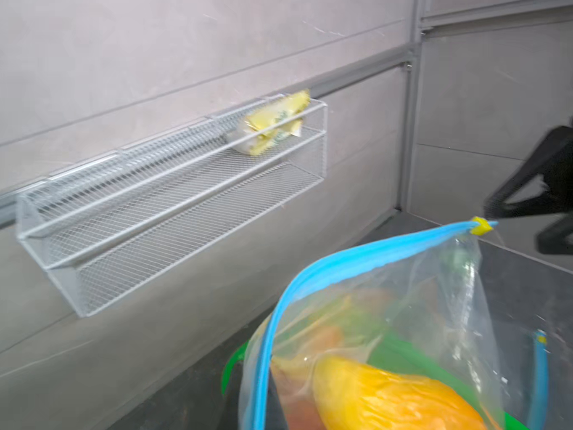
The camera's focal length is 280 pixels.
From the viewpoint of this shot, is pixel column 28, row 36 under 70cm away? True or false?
true
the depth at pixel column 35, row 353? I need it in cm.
Looks like 39.8cm.
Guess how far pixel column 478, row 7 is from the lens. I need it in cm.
The camera is 64.1cm from pixel column 478, row 7.
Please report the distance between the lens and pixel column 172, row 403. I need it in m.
It's 0.506m away.
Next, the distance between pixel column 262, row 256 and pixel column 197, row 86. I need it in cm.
Roughly 36.9cm in a straight line.
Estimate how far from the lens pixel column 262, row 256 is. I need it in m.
0.661m, roughly.
